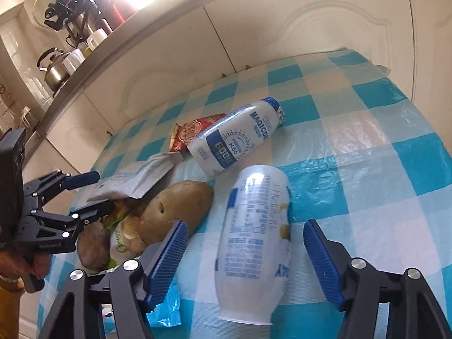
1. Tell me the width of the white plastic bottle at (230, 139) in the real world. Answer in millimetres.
My estimate is 39 millimetres.
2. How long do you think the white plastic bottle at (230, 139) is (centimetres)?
Around 9.4 centimetres long.
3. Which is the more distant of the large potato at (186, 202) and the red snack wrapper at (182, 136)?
the red snack wrapper
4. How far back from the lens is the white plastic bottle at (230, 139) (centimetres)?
Maybe 17.6 centimetres.
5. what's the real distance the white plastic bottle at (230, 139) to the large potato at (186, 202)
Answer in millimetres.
66 millimetres
